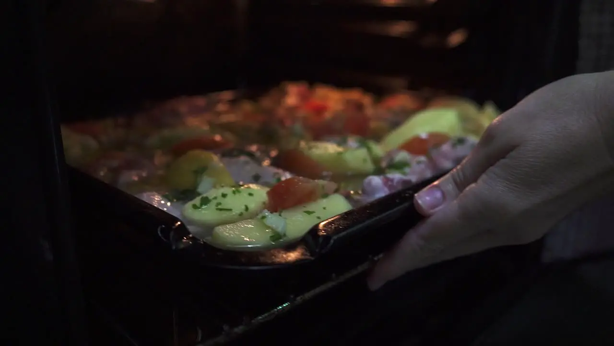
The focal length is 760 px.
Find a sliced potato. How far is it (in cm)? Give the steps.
Location: (293, 223)
Endpoints: (213, 243), (349, 203)
Size in pixels = √((349 − 213)² + (243 − 203)²) = 142 px
True size ≈ 9.5 cm
Depth = focal length × true size / size in pixels = 760 × 9.5 / 142 = 50.8 cm
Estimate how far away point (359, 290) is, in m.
0.595
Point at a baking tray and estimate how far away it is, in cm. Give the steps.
Location: (312, 248)
Endpoints: (76, 196), (416, 223)
Size in pixels = √((416 − 76)² + (223 − 196)²) = 341 px
True size ≈ 21.4 cm
Depth = focal length × true size / size in pixels = 760 × 21.4 / 341 = 47.7 cm
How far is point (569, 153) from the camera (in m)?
0.499
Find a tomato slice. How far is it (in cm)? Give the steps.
Location: (297, 192)
Endpoints: (268, 199), (336, 184)
Size in pixels = √((336 − 268)² + (199 − 184)²) = 70 px
True size ≈ 5.1 cm
Depth = focal length × true size / size in pixels = 760 × 5.1 / 70 = 55.4 cm
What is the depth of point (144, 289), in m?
0.509
